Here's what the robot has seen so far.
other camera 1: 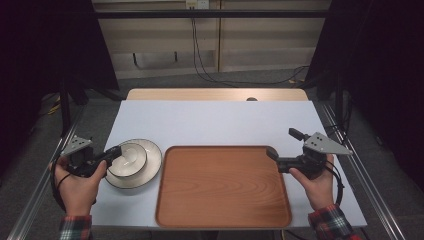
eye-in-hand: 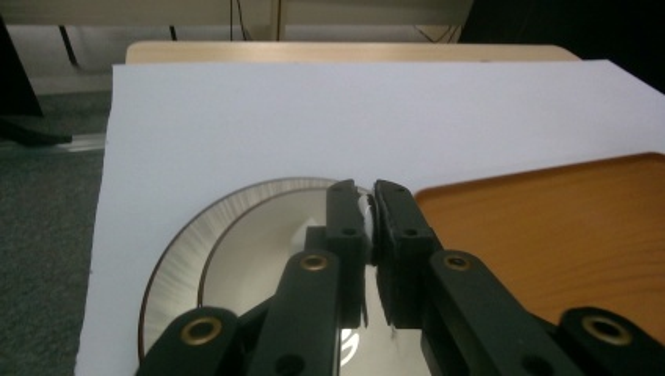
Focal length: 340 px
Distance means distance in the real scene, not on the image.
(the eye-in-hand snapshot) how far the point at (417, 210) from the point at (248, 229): 101 millimeters
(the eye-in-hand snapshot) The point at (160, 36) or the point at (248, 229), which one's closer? the point at (248, 229)
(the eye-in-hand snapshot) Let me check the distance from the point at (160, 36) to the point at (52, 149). 671 millimeters
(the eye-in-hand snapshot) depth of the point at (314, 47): 510 millimeters
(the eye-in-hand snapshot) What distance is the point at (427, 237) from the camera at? 77 millimeters
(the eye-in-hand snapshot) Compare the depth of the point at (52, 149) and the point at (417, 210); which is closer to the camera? the point at (417, 210)
